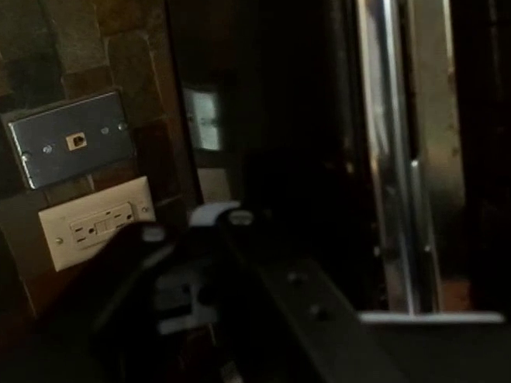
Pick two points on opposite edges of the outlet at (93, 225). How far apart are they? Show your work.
Physical span ≈ 12.0 cm
Edge pixels: (46, 242), (153, 206)
Span in the image = sqrt((153 - 46)^2 + (242 - 206)^2) = 113 px
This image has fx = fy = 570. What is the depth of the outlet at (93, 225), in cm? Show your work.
Depth = focal length * physical span / span in the image = 570 * 12.0 / 113 = 60.5 cm
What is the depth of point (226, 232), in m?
0.122
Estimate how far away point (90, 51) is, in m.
0.577
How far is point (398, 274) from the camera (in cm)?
13.5
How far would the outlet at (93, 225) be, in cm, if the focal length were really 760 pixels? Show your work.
Depth = focal length * physical span / span in the image = 760 * 12.0 / 113 = 80.7 cm
